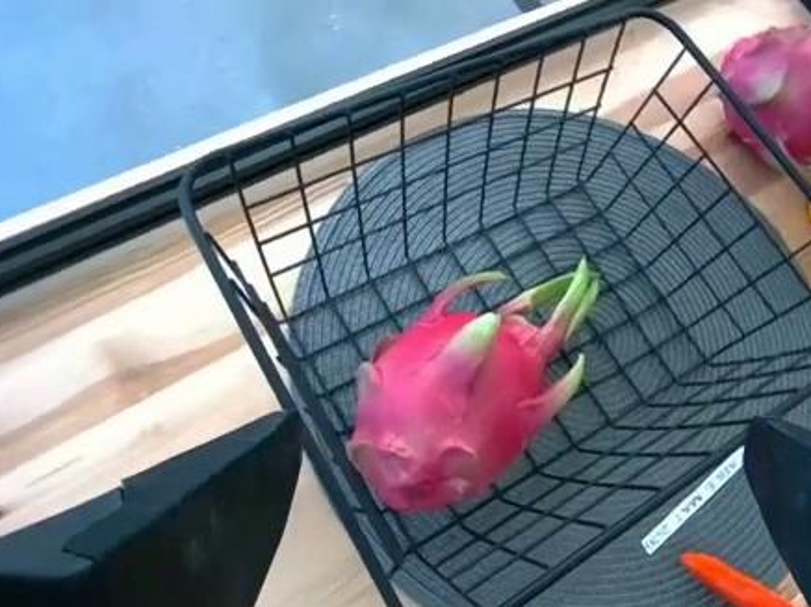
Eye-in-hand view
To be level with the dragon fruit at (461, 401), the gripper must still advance 15.3 cm.
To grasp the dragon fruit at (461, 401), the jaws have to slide left.
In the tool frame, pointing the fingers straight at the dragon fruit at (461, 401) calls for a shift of 2.0 cm left and 6.6 cm down.
